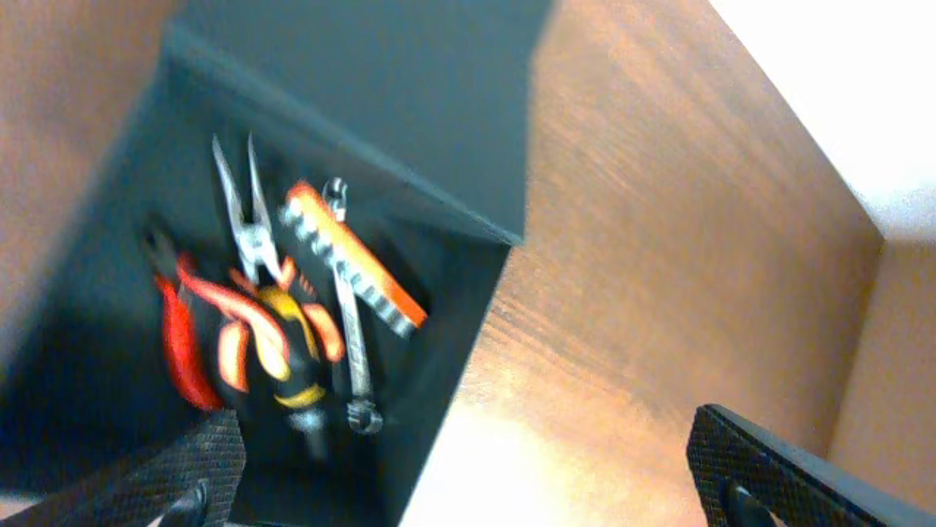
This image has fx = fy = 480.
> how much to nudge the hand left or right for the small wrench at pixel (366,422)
6.9 centimeters to the left
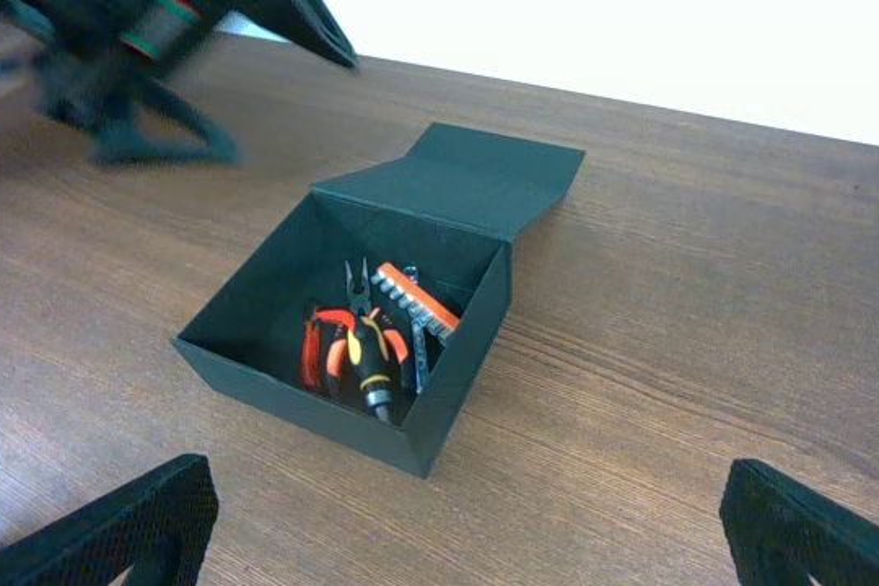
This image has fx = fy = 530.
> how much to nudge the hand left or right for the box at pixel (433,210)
3.2 centimeters to the left
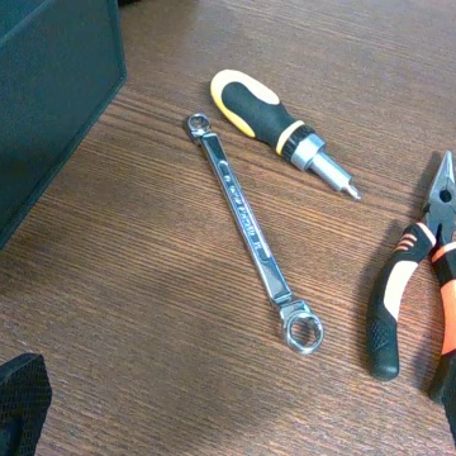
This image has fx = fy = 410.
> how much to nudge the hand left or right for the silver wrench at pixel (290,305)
2.2 centimeters to the right
